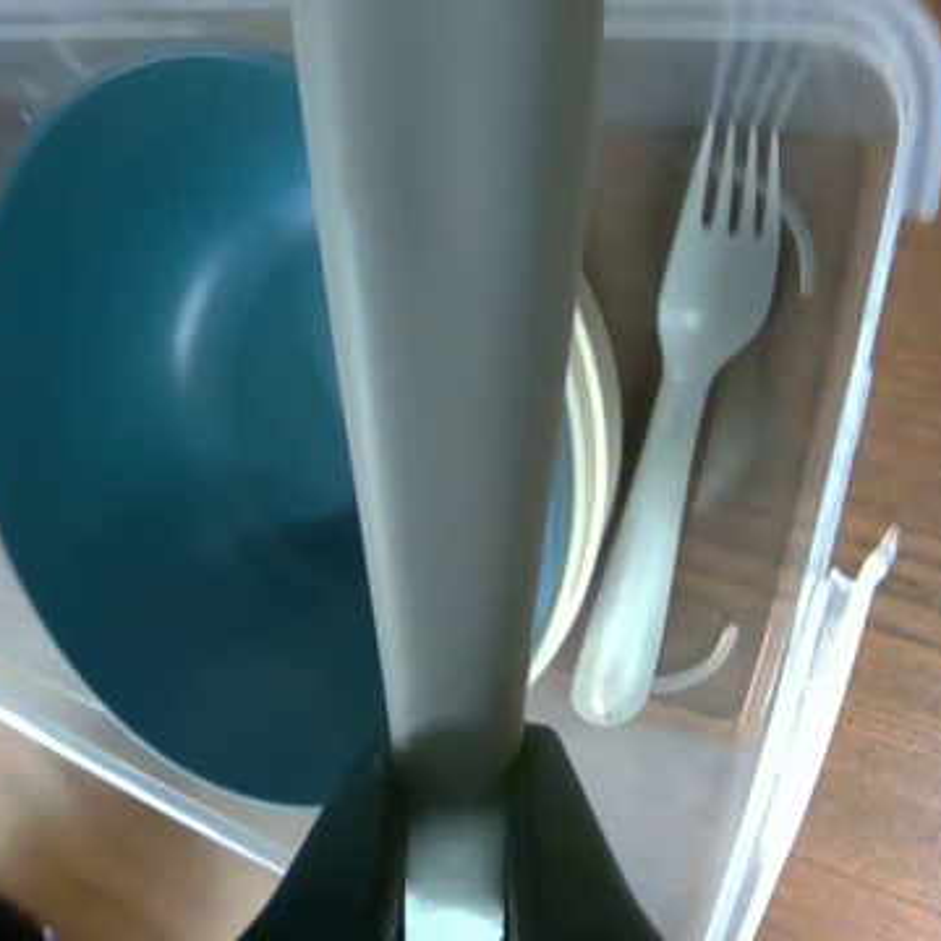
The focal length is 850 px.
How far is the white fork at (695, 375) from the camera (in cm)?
23.0
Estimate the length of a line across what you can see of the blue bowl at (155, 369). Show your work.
Actual size ≈ 16.7 cm
Edge pixels: (109, 78), (209, 779)
Apparent size = √((209 - 109)² + (779 - 78)²) = 708 px
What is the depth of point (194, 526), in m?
0.26
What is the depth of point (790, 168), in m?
0.20
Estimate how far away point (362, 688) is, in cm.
22.6
